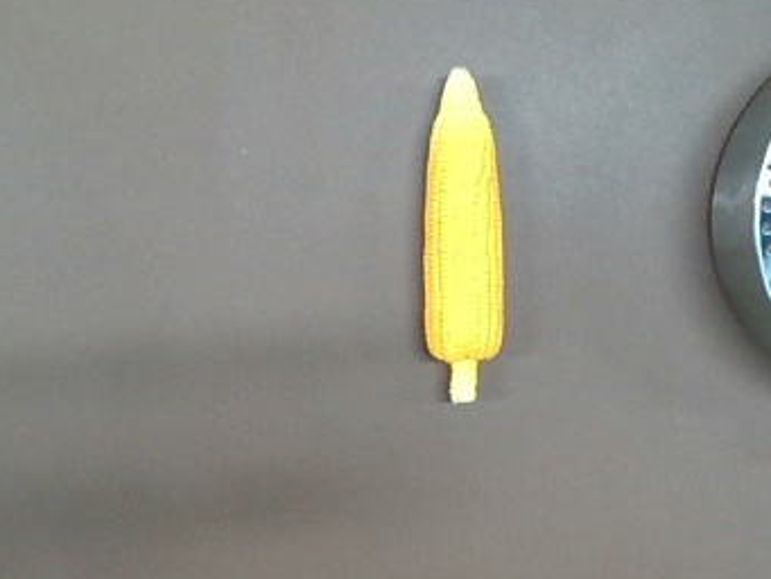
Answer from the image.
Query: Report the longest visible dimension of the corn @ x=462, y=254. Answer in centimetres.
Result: 20.7 centimetres
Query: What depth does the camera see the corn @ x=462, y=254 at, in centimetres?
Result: 54.0 centimetres
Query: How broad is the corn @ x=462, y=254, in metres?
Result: 0.046 metres
